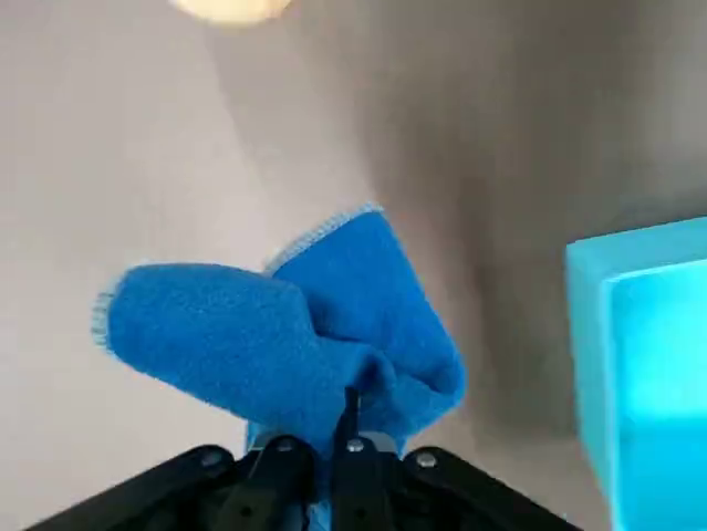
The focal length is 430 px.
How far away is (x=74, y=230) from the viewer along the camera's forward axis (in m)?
0.415

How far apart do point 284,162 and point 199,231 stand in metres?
0.107

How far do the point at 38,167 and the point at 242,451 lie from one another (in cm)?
35.8

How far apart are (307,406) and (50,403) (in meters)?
0.512

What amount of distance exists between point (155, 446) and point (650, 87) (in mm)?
601

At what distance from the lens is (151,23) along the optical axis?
13.55 inches

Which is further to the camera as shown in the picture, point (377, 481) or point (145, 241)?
point (145, 241)

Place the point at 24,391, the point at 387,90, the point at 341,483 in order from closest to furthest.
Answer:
the point at 341,483 → the point at 387,90 → the point at 24,391

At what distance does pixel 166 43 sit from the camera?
13.71 inches

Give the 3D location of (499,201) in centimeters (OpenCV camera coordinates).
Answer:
(12.3, -5.4, 36.2)

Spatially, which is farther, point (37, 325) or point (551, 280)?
point (37, 325)

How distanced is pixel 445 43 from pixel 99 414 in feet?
1.730

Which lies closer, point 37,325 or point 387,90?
point 387,90

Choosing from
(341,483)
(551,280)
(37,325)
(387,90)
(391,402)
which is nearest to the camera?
(341,483)

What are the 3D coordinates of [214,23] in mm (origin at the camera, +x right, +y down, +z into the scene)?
(-110, -191, 340)

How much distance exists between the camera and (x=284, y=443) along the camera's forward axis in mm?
109

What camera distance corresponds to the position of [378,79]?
340 mm

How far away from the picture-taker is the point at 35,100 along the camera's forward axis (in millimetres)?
376

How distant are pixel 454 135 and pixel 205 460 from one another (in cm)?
31.2

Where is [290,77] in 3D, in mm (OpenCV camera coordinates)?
(-51, -151, 347)

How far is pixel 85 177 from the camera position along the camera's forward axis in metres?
0.395

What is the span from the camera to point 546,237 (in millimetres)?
367

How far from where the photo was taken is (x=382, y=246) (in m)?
0.164
